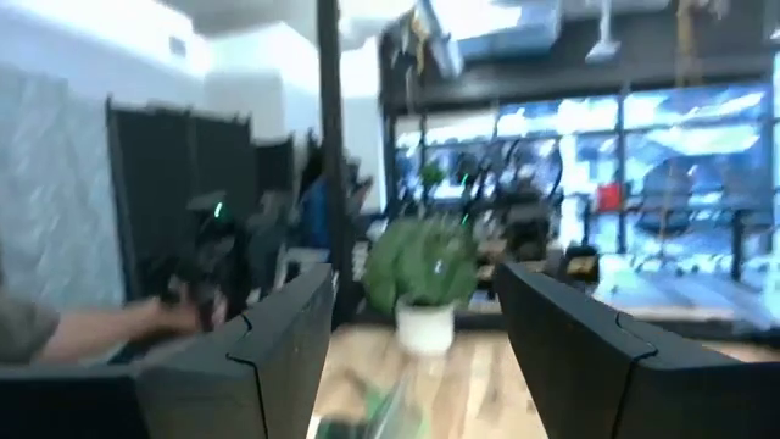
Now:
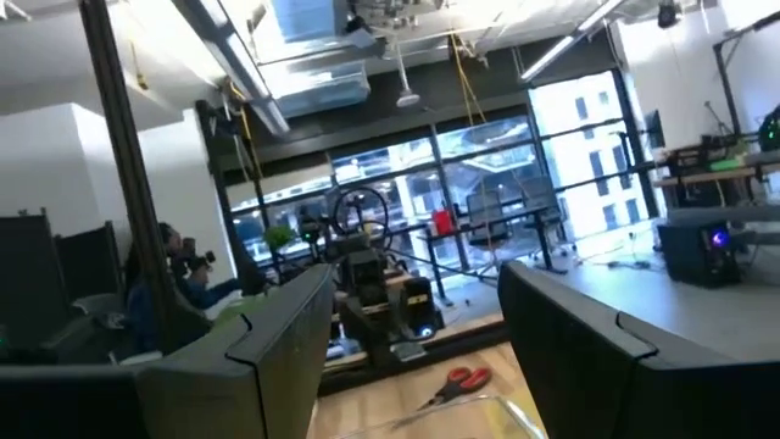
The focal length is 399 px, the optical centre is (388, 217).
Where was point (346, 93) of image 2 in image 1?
[530, 39]
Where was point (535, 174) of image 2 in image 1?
[748, 164]
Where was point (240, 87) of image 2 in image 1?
[423, 22]
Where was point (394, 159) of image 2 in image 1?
[567, 115]
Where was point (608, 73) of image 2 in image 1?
out of view
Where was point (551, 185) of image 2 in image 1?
[770, 182]
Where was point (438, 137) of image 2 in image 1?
[627, 99]
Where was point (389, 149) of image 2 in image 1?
[564, 103]
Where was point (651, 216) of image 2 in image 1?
out of view
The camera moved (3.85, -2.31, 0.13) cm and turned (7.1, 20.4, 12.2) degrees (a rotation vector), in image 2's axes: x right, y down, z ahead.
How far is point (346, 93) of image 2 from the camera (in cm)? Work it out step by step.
Match in image 1: (530, 39)
Lens distortion: small
Corrected for the turn = (530, 39) rotated by (-7.1, -20.4, -12.2) degrees = (349, 93)
Parallax in x = 349 - 346 = 3 px, too small to triangulate
Depth by eye ≈ 442.3 cm
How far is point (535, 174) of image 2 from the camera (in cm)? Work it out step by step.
Match in image 1: (748, 164)
Lens distortion: small
Corrected for the turn = (748, 164) rotated by (-7.1, -20.4, -12.2) degrees = (534, 173)
Parallax in x = 534 - 535 = -1 px, too small to triangulate
Depth by eye ≈ 467.6 cm
